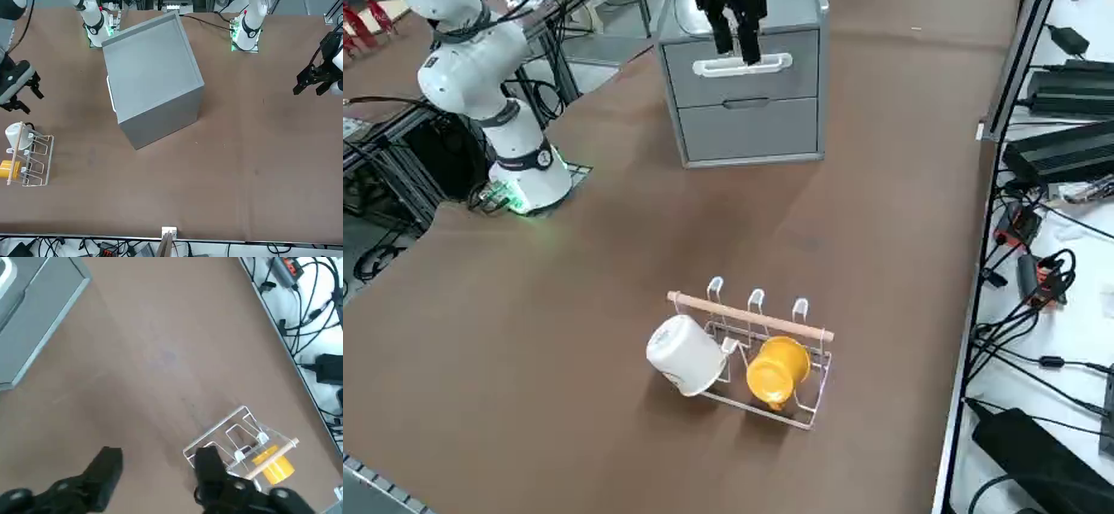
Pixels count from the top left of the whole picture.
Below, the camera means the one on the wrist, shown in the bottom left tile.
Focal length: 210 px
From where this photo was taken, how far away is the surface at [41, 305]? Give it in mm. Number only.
429
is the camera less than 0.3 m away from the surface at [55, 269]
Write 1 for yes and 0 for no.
0
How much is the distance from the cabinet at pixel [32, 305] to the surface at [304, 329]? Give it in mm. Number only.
690
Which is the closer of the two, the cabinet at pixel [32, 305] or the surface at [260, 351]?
cabinet at pixel [32, 305]
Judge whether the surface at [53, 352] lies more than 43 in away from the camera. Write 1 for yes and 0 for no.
0
